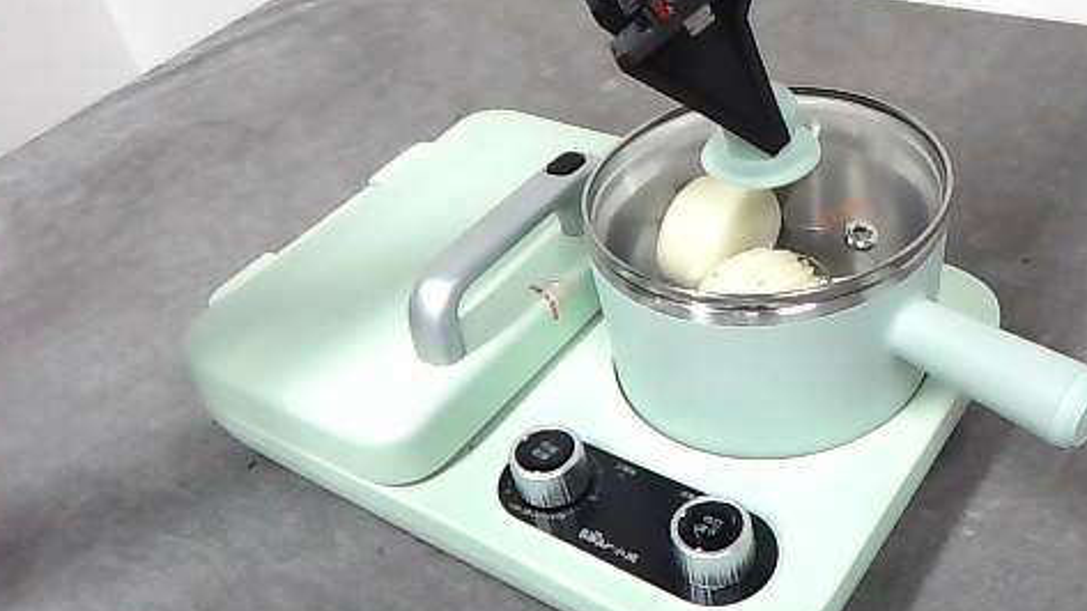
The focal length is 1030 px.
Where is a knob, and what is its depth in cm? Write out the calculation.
Pixel: (548, 462)
Opposite edges: (511, 468), (591, 468)
Size in pixels = 591 - 511 = 80 px
Actual size: about 3.4 cm
Depth = focal length * actual size / size in pixels = 1030 * 3.4 / 80 = 43.8 cm
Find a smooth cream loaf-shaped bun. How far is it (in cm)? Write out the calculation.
Pixel: (715, 221)
Opposite edges: (657, 254), (770, 193)
Size in pixels = sqrt((770 - 657)^2 + (254 - 193)^2) = 128 px
Actual size: about 5.8 cm
Depth = focal length * actual size / size in pixels = 1030 * 5.8 / 128 = 46.7 cm
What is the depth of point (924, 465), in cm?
46.0
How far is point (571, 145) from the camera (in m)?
0.595
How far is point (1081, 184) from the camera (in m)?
0.652
